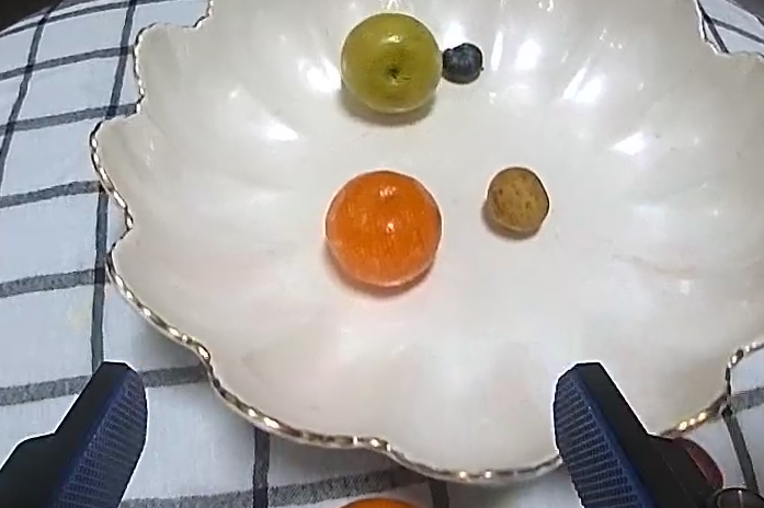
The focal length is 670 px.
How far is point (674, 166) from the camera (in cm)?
29.1
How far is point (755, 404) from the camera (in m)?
0.23
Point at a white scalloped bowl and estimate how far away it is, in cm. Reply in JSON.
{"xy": [659, 269], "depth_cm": 26.1}
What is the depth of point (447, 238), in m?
0.28
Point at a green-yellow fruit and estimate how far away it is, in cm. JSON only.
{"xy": [390, 61], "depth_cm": 30.5}
